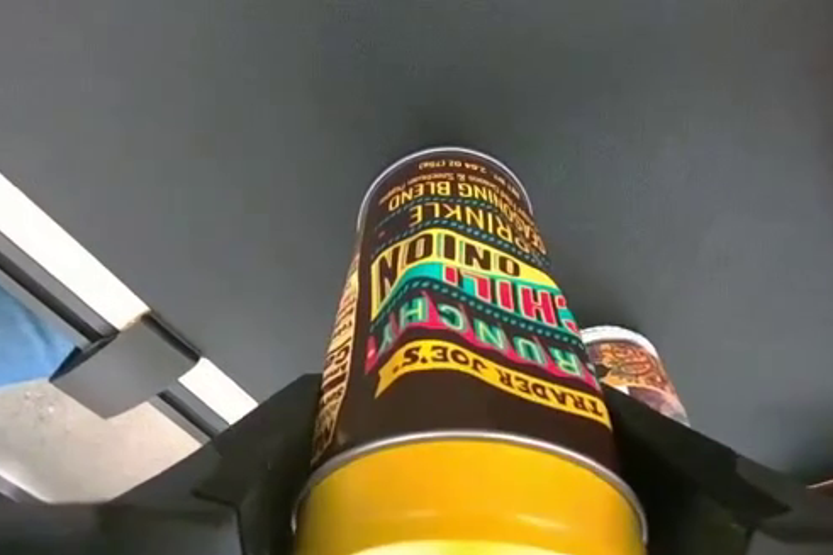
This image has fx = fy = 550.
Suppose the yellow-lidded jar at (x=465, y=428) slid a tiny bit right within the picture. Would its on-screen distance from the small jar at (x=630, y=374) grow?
no
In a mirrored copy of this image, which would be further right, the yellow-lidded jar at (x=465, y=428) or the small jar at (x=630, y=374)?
the yellow-lidded jar
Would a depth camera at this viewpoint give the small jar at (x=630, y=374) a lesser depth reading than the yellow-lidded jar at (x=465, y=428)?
no
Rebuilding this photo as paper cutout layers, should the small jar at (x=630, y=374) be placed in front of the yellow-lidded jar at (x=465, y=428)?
no
